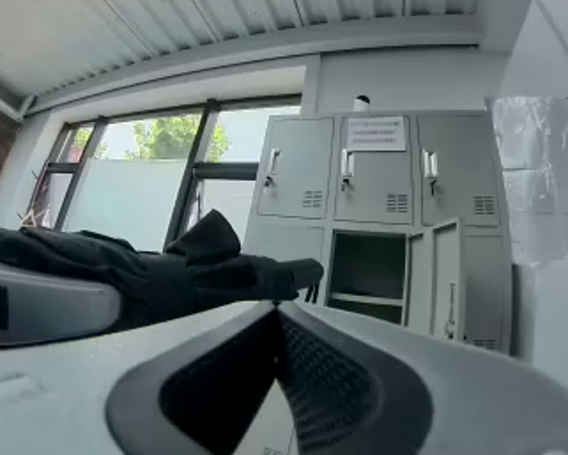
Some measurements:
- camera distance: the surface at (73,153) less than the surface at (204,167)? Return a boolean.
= False
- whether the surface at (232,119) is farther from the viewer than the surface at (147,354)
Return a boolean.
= True
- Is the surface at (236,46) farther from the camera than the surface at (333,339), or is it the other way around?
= surface at (236,46)
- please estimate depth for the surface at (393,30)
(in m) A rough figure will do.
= 1.3
